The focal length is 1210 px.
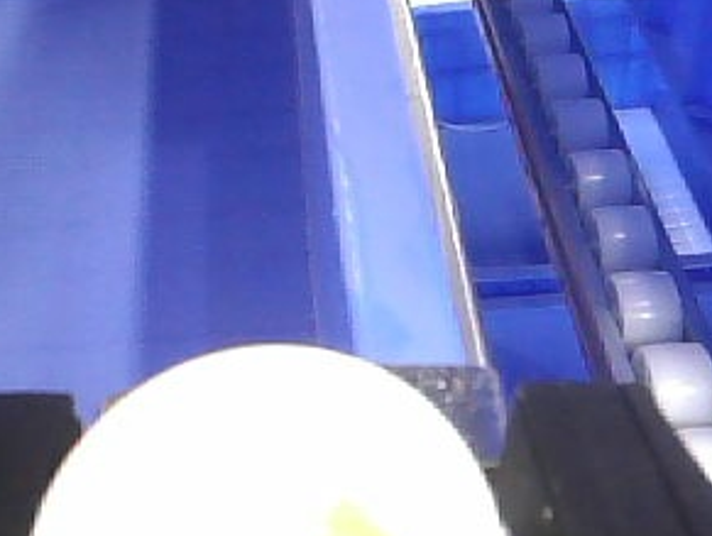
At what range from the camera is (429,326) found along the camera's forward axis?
205 millimetres

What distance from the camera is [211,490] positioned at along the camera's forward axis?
8.9 centimetres

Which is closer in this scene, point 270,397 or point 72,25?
point 270,397

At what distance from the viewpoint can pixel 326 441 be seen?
0.091 metres

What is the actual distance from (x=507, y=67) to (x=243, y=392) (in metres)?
0.523

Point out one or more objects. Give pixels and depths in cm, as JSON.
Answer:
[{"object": "roller track", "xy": [608, 233], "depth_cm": 48.2}]

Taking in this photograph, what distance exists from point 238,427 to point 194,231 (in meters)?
0.384

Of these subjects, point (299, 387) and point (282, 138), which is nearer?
point (299, 387)

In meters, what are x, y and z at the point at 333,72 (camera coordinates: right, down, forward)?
(-0.005, -0.041, 0.253)

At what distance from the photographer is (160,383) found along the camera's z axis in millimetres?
92

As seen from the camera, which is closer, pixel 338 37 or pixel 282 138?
pixel 338 37

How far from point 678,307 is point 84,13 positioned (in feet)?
0.983

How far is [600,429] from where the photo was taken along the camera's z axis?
0.101m

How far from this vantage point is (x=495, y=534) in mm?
86

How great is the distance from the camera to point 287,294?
0.460 meters

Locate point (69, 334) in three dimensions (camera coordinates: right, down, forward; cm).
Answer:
(-10.1, 2.3, 42.6)

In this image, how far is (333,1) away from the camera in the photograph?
0.889 ft

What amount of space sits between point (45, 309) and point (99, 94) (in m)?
0.126
